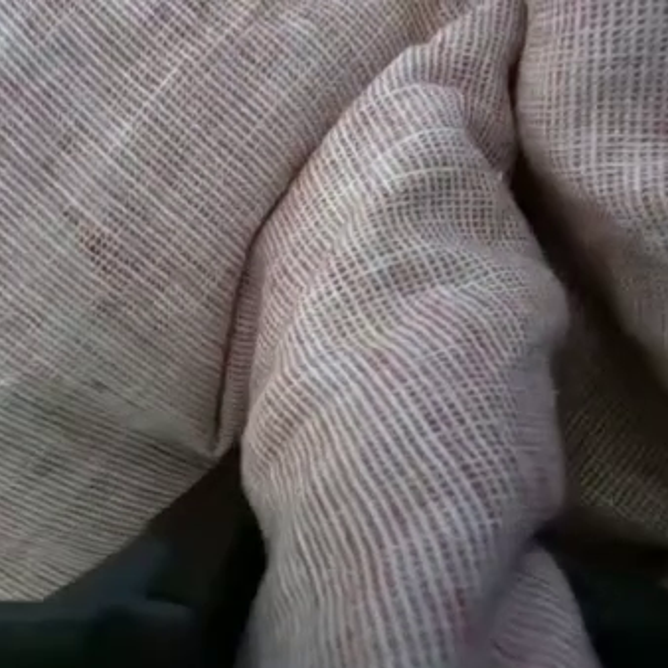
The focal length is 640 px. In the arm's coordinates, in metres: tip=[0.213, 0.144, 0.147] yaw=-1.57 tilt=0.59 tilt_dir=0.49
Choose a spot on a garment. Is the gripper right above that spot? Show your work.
Garment: pixel (95, 238)
Going straight down, the gripper lands at: (330, 473)
Gap right in the image ≈ -0.030 m
Gap up in the image ≈ 0.036 m
Image right, in the arm's axes = (cos(yaw), sin(yaw)) = (cos(-1.57), sin(-1.57)) = (0.001, -1.000)
Image up, in the arm's axes = (-sin(yaw), cos(yaw)) = (1.000, 0.001)
Move = gap right × image right + gap up × image up = -0.030 × (0.001, -1.000) + 0.036 × (1.000, 0.001) = (0.036, 0.030) m
New position = tip + move = (0.213, 0.144) + (0.036, 0.030) = (0.249, 0.174) m
Distance to move = √(0.036² + 0.030²) = 0.047 m
Lined up (within 0.02 m)? 0.047 ≥ 0.02, so no
